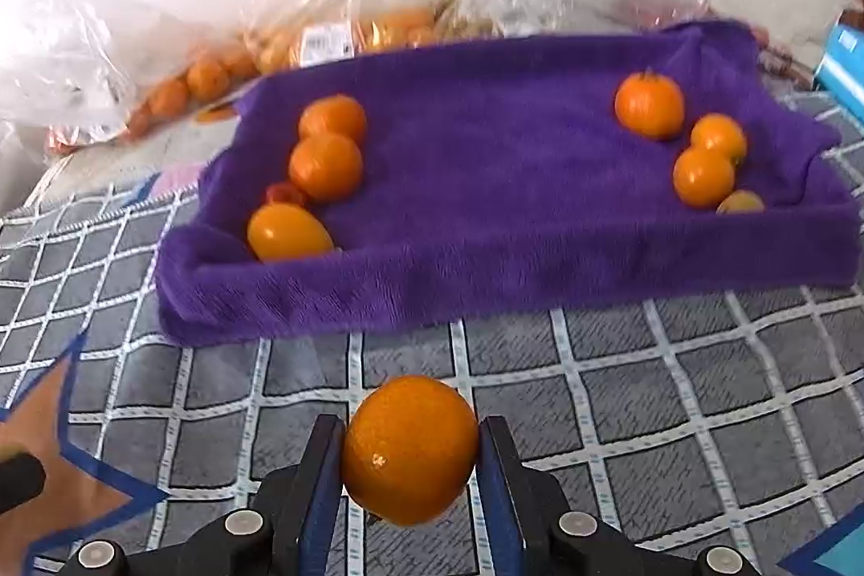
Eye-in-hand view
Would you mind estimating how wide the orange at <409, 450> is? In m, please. 0.030 m.
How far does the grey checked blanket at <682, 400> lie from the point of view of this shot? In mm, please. 167 mm.
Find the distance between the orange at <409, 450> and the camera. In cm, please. 10.2 cm.
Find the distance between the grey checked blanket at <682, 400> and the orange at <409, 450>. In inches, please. 4.8 in.
